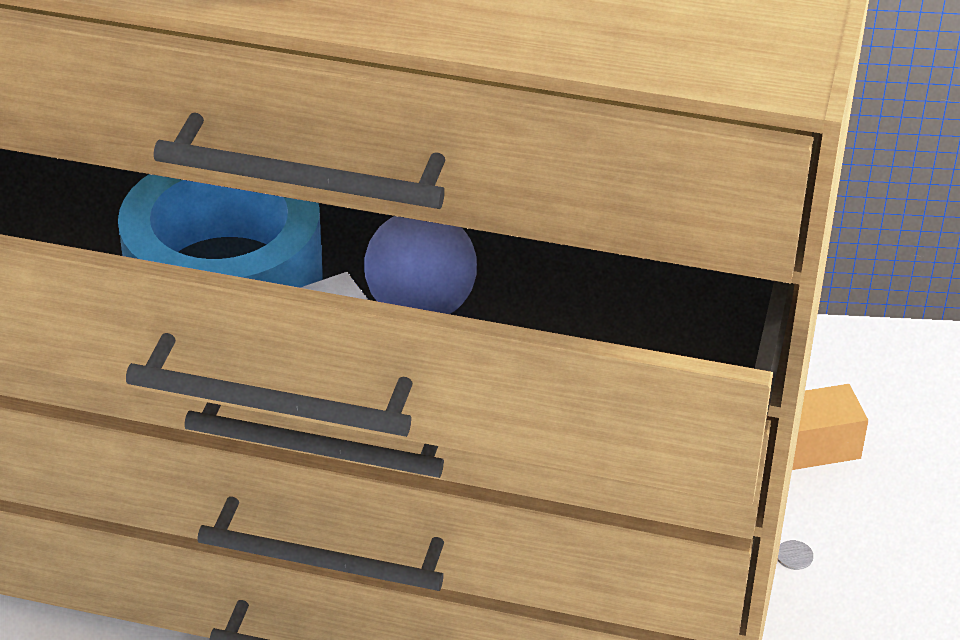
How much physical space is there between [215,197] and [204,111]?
0.133 meters

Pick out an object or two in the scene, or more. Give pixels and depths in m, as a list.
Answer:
- ball [420,265]: 1.131 m

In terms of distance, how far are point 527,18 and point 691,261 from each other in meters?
0.148

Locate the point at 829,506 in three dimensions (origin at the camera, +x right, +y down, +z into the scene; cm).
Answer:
(24.6, 13.1, 148.1)

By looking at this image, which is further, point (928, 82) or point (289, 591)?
point (928, 82)

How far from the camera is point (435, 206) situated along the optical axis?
103.5 centimetres

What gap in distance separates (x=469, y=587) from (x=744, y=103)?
39.7 cm

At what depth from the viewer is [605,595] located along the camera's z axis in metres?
1.249

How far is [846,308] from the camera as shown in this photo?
196.8 centimetres

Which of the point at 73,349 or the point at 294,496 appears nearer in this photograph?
the point at 73,349

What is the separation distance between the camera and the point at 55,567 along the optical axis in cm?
136.4

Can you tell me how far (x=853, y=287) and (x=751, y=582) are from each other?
70.8 centimetres

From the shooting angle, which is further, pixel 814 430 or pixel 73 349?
pixel 814 430

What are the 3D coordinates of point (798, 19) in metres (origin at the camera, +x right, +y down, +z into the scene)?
(0.161, -0.152, 1.065)

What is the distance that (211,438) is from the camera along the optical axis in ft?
4.123

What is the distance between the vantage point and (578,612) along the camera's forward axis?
126.6 cm

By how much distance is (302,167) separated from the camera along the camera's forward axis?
3.430 ft

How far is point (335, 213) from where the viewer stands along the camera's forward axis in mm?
1232
